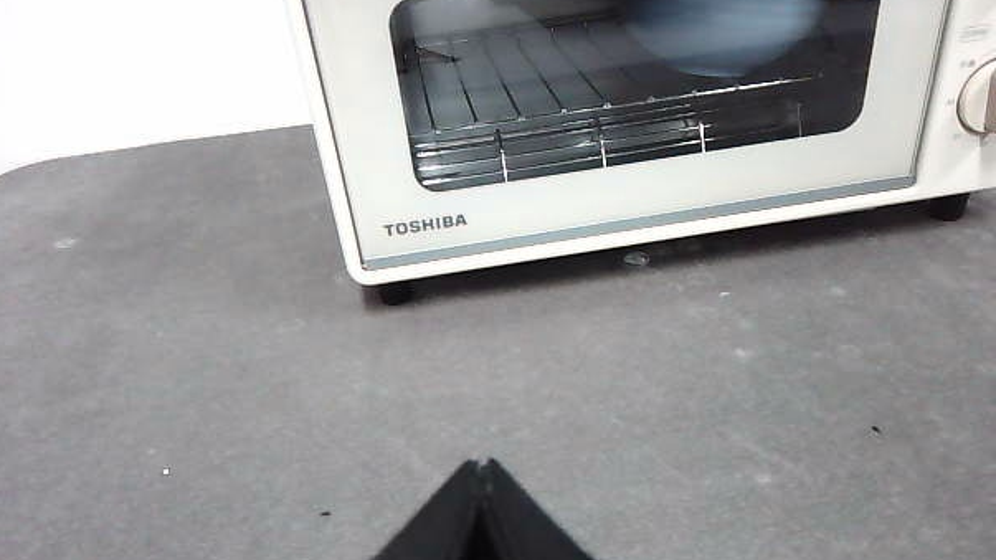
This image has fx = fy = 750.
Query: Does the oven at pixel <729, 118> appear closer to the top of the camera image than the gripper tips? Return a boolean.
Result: True
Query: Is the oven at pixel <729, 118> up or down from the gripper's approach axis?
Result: Up
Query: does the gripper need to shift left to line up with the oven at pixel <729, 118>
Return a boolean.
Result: False
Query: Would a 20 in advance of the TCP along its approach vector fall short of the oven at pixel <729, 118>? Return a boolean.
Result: False
